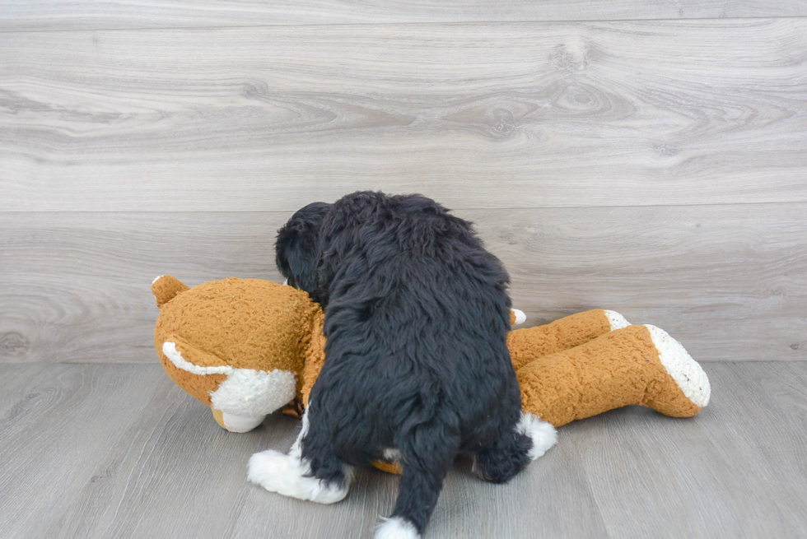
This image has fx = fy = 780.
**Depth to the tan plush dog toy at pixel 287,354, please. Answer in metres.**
~0.729 metres

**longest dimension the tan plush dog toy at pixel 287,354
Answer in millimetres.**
~530 millimetres

